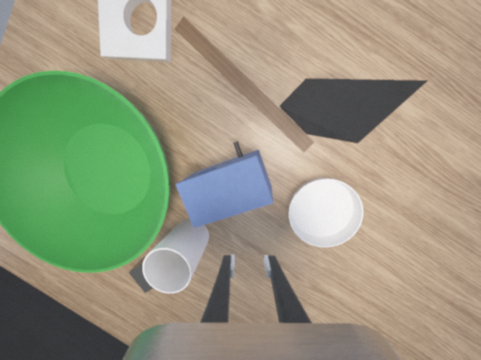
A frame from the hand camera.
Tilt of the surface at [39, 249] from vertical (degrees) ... 15
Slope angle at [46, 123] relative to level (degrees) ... 47
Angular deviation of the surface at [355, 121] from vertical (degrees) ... 16
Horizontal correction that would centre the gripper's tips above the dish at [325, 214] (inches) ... 3
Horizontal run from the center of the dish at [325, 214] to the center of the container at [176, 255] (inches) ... 7
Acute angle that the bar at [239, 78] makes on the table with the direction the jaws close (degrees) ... 42
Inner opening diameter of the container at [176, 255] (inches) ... 2
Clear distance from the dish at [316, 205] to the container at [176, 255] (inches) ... 4
